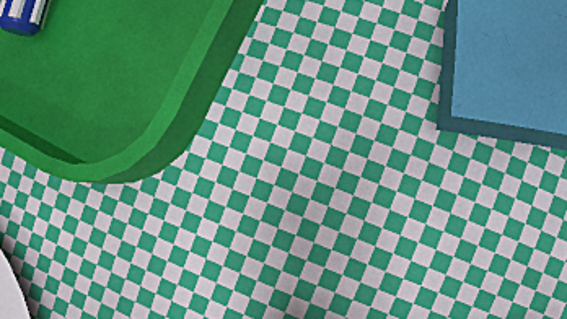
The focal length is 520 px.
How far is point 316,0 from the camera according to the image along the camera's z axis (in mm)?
230

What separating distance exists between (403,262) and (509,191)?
2.23 inches

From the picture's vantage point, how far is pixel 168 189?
9.18 inches

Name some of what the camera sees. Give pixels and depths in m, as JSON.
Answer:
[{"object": "block", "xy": [553, 70], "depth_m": 0.176}, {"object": "tray", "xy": [88, 31], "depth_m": 0.243}]

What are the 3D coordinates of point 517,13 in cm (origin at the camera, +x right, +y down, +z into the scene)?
(9.0, -5.7, 18.0)

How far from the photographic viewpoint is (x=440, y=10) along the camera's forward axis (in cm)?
22.2

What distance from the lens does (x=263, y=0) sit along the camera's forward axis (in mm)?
233

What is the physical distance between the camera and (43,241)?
241 millimetres

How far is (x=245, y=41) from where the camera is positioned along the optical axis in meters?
0.233

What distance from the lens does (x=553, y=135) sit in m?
0.182

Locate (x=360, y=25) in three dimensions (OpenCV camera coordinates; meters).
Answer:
(0.035, -0.061, 0.226)

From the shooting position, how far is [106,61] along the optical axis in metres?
0.240
